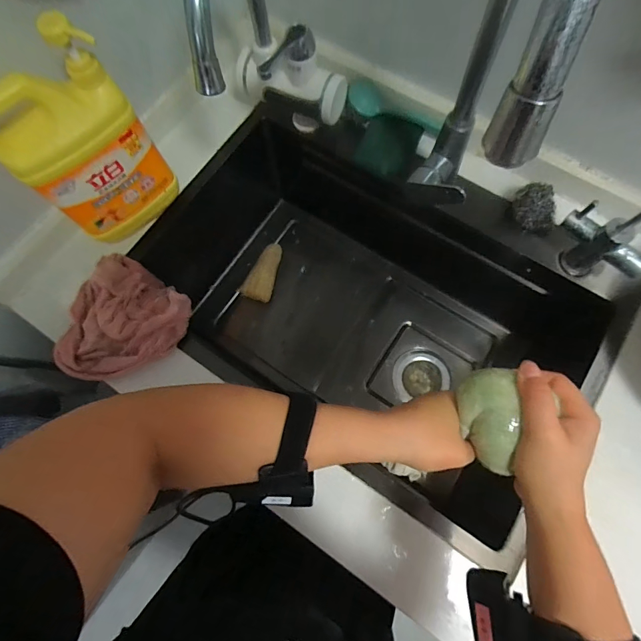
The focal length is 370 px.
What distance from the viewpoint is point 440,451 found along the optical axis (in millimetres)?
295

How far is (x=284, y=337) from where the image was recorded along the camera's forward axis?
722mm

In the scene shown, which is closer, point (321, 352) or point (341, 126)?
point (341, 126)

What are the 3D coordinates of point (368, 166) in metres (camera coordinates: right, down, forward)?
(0.072, -0.232, 0.562)

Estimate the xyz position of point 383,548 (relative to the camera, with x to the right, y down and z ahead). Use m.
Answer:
(0.071, 0.257, 0.420)

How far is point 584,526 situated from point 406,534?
8.59 inches

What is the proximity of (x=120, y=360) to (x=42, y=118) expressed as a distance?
0.269 metres

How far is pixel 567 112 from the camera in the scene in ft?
1.721

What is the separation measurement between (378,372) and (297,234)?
0.318m

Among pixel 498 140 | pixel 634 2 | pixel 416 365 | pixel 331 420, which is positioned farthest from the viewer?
pixel 416 365

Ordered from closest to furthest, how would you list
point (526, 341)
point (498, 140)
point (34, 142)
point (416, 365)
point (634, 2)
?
1. point (498, 140)
2. point (34, 142)
3. point (634, 2)
4. point (526, 341)
5. point (416, 365)

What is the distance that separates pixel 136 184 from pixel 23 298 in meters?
0.249

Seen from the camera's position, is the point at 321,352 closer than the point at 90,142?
No

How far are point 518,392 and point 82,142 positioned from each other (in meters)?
0.481

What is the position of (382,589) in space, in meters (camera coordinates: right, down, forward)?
(0.068, 0.293, 0.407)

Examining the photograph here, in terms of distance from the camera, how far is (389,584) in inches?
16.05

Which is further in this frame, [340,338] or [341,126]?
[340,338]

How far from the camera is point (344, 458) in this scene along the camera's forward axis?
280 millimetres

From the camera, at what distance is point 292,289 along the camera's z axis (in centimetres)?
73.5

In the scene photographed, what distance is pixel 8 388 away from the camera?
0.561m

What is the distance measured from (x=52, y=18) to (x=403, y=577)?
64.2cm

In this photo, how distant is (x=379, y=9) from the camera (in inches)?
23.30

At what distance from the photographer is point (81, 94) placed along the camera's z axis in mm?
375
